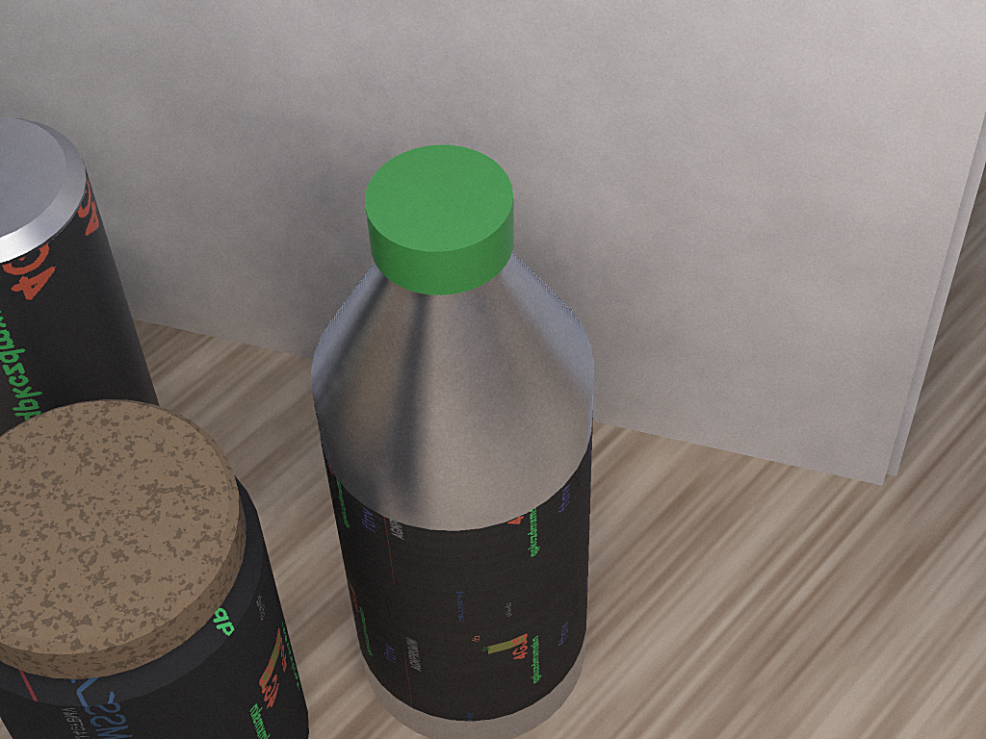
**Question:** Identify whichever of the point at (352, 146) and the point at (164, 710) lies farther from the camera. Answer in a sentence.
**Answer:** Between the point at (352, 146) and the point at (164, 710), the greater distance from the camera belongs to the point at (352, 146).

**Question:** Please tell me the depth of the point at (953, 60) as seen from the camera. Answer in a sentence.
**Answer:** The scene depth at the point at (953, 60) is 378 mm.

**Question:** is the point at (623, 188) closer than 1000 mm to the camera
Answer yes or no.
**Answer:** Yes

